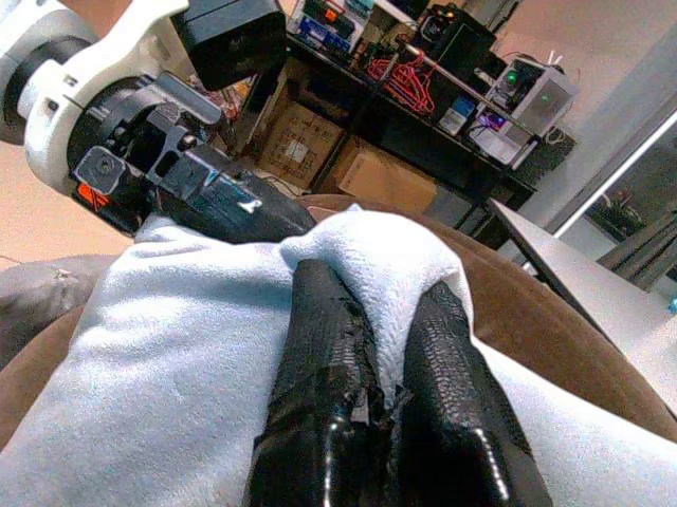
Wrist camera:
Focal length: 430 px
Operator: How much distance separates the camera from the spot at pixel (453, 350)? A rough figure will do. Tell me briefly.
Robot: 6 cm.
Operator: How far away does the spot at pixel (177, 409) sit from the point where this was shot? A rough figure will do. Tell me briefly.
Robot: Maybe 9 cm.
Operator: Estimate, in the real 3D scene, the distance from the spot at pixel (177, 409) to the spot at pixel (119, 121). A rough figure will do. Tell me briefly.
Robot: roughly 11 cm
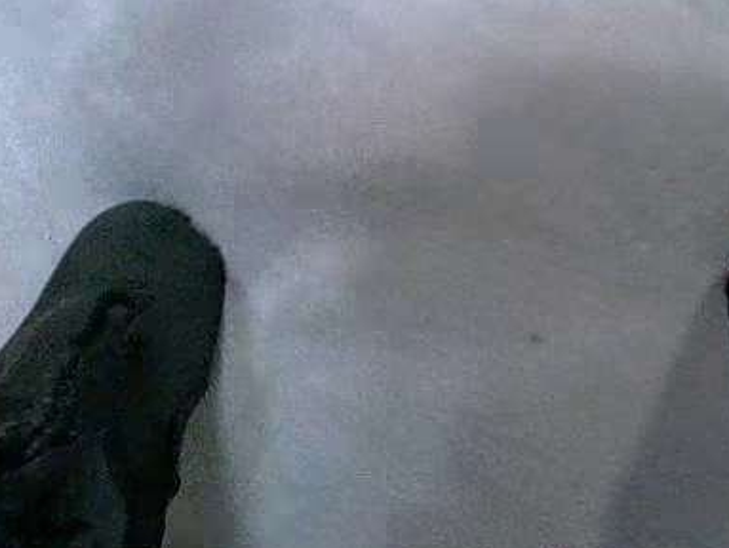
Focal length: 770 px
Operator: How much distance separates the camera from the spot at pixel (305, 339)? A rough figure will do. Tell me briefly.
Robot: 9 cm.
Operator: How far away does the spot at pixel (598, 27) sit from the point where this was shot? A rough figure will do. Tell me briefly.
Robot: Maybe 8 cm.
Operator: Estimate, in the real 3D scene, the distance from the spot at pixel (259, 467) to the spot at pixel (598, 27). A rough figure will do. Tell me briefly.
Robot: roughly 7 cm
